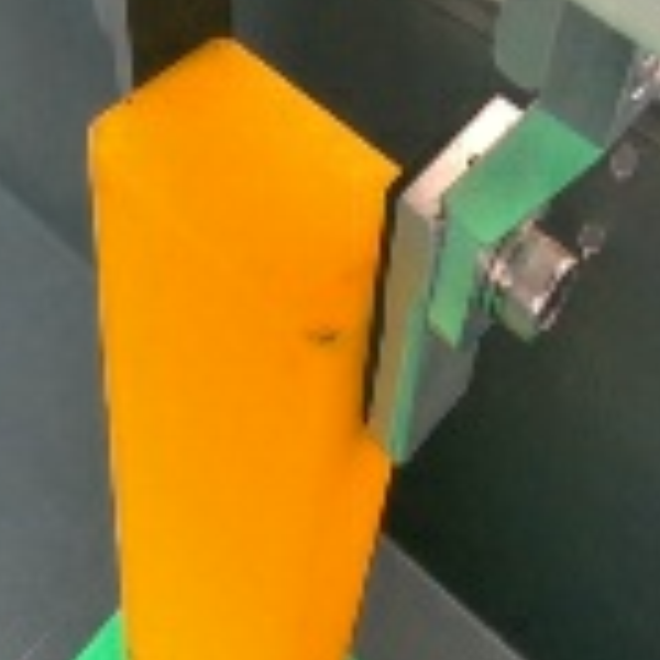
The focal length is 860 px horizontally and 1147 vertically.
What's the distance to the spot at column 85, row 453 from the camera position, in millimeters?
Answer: 339 millimeters
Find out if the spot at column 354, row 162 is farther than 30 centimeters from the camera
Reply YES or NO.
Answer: NO
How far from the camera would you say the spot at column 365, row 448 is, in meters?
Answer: 0.155 meters
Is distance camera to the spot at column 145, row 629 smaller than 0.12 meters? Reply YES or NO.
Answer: NO
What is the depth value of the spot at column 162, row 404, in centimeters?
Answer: 15.7 centimeters
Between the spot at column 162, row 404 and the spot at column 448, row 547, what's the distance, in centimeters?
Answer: 18.8 centimeters
